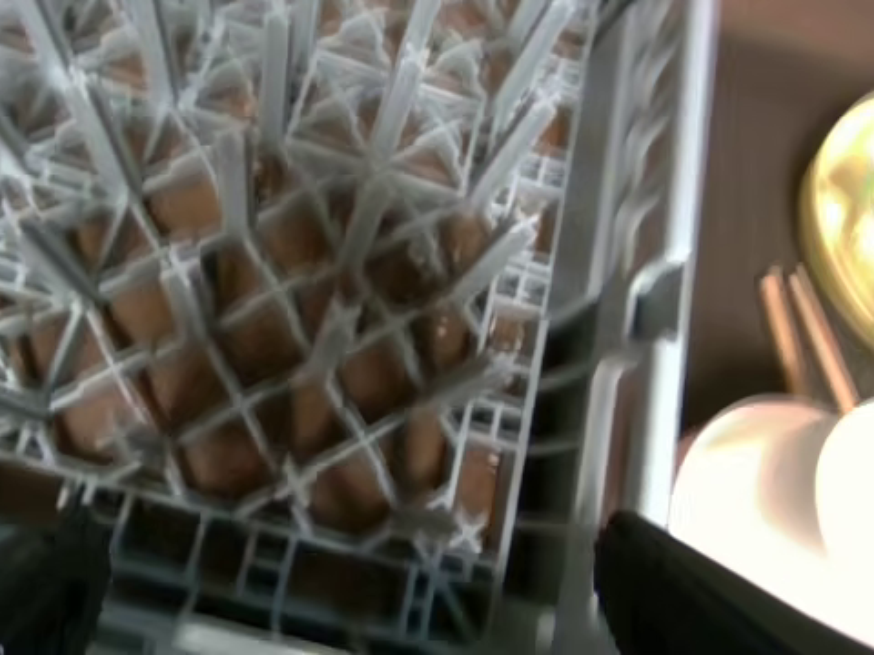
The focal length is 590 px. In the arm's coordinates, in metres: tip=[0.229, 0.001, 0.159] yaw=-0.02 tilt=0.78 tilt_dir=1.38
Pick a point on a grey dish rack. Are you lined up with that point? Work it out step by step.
Grey dish rack: at (270, 90)
Spot straight below the gripper: (284, 523)
Gap right in the image ≈ -0.017 m
Gap up in the image ≈ 0.179 m
Image right, in the arm's axes = (cos(yaw), sin(yaw)) = (cos(-0.02), sin(-0.02)) = (1.000, -0.020)
Image up, in the arm's axes = (-sin(yaw), cos(yaw)) = (0.020, 1.000)
Move = gap right · image right + gap up · image up = -0.017 · (1.000, -0.020) + 0.179 · (0.020, 1.000) = (-0.013, 0.179) m
New position = tip + move = (0.229, 0.001) + (-0.013, 0.179) = (0.216, 0.180) m
Length of the move = √((-0.013)² + 0.179²) = 0.179 m
Lined up (within 0.02 m)? 0.179 ≥ 0.02, so no
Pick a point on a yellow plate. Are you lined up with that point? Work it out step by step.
Yellow plate: at (845, 272)
Spot straight below the gripper: (284, 523)
Gap right in the image ≈ 0.294 m
Gap up in the image ≈ 0.130 m
Image right, in the arm's axes = (cos(yaw), sin(yaw)) = (cos(-0.02), sin(-0.02)) = (1.000, -0.020)
Image up, in the arm's axes = (-sin(yaw), cos(yaw)) = (0.020, 1.000)
Move = gap right · image right + gap up · image up = 0.294 · (1.000, -0.020) + 0.130 · (0.020, 1.000) = (0.297, 0.124) m
New position = tip + move = (0.229, 0.001) + (0.297, 0.124) = (0.526, 0.125) m
Length of the move = √(0.297² + 0.124²) = 0.322 m
Lined up (within 0.02 m)? 0.322 ≥ 0.02, so no
